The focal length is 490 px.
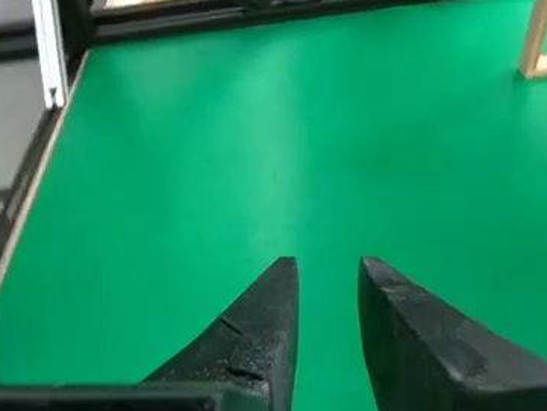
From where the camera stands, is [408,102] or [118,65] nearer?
[408,102]

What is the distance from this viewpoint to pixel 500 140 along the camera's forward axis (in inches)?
16.21

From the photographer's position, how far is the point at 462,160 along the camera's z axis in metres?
0.402

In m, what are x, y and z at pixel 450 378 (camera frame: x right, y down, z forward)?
(0.023, 0.022, 0.063)

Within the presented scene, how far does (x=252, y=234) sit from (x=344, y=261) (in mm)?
74

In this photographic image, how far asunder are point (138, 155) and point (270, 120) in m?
0.125

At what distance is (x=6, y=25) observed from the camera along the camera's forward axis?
2.059ft

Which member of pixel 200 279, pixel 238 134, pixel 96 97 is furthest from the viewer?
pixel 96 97

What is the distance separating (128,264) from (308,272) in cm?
13.5

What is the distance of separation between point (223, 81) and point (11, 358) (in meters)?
0.323

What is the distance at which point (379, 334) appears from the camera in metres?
0.090

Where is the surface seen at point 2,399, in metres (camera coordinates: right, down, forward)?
(-0.019, 0.014, 0.035)

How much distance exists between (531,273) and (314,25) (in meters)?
0.383

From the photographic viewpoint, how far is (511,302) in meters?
0.312

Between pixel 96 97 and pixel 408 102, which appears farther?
pixel 96 97

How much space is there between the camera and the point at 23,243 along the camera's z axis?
1.317 ft

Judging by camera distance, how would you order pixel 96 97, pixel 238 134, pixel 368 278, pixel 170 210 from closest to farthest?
pixel 368 278 → pixel 170 210 → pixel 238 134 → pixel 96 97

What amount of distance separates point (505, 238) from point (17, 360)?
34.1cm

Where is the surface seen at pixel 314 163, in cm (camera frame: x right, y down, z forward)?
(3.5, -3.6, 42.2)

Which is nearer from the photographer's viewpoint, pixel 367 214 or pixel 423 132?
pixel 367 214

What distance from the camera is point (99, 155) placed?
465 millimetres

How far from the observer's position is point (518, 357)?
65 millimetres

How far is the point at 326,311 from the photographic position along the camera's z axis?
0.325m
